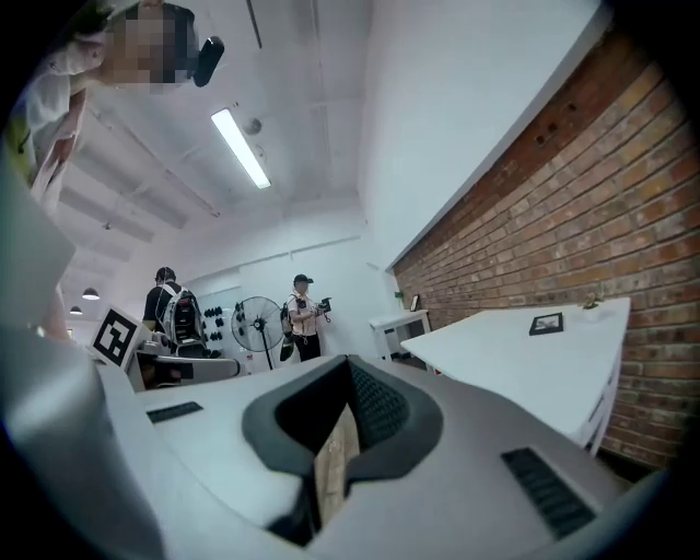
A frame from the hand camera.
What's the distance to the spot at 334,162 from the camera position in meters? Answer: approx. 2.22 m
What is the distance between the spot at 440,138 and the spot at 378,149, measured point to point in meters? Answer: approx. 1.00 m
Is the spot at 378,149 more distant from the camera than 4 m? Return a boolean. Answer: false
